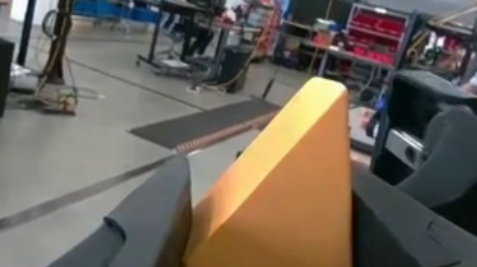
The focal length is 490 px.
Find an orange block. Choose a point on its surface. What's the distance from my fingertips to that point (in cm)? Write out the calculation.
Where the fingertips would meet: at (257, 184), depth ≈ 11.0 cm
Orange block: at (266, 260), depth ≈ 8.4 cm
Ahead = object depth - fingertip depth = 8.4 - 11.0 = -2.6 cm
Right of the fingertips ≈ -0.1 cm
Down from the fingertips ≈ 0.8 cm
Distance = sqrt(ahead^2 + right^2 + down^2) = sqrt((-2.6)^2 + (-0.1)^2 + 0.8^2) = 2.7 cm
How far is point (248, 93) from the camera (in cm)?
560.6
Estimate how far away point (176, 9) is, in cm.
547.4
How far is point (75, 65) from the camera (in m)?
5.109
